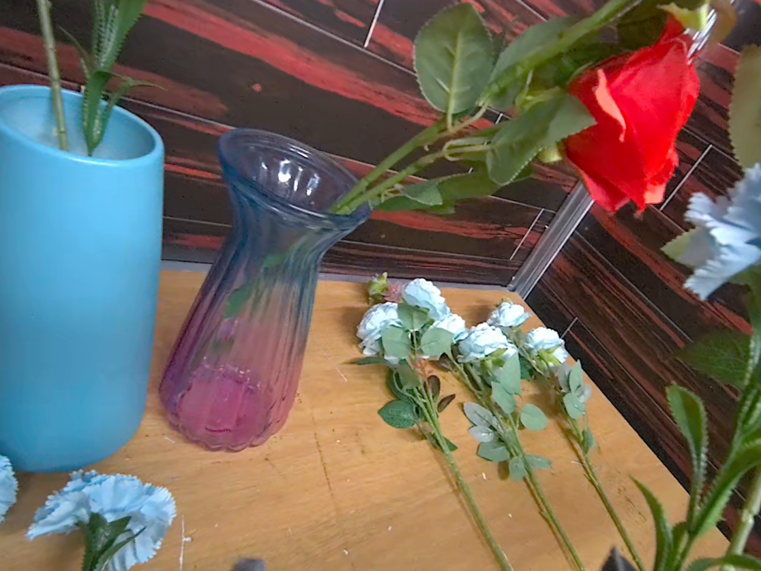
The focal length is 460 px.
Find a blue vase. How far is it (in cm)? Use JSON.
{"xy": [63, 209], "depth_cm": 21.3}
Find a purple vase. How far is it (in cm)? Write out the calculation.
Location: (236, 359)
Opposite edges: (228, 449), (302, 144)
Size in the image = √((302 − 228)² + (449 − 144)²) = 314 px
Real size ≈ 22.5 cm
Depth = focal length × real size / size in the image = 460 × 22.5 / 314 = 33.0 cm
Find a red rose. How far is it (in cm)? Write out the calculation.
Location: (640, 93)
Opposite edges: (607, 62), (673, 174)
Size in the image = √((673 − 607)² + (174 − 62)²) = 130 px
Real size ≈ 5.1 cm
Depth = focal length × real size / size in the image = 460 × 5.1 / 130 = 18.0 cm
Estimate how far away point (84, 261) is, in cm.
22.9
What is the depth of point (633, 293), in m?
0.771
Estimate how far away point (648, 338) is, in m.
0.755
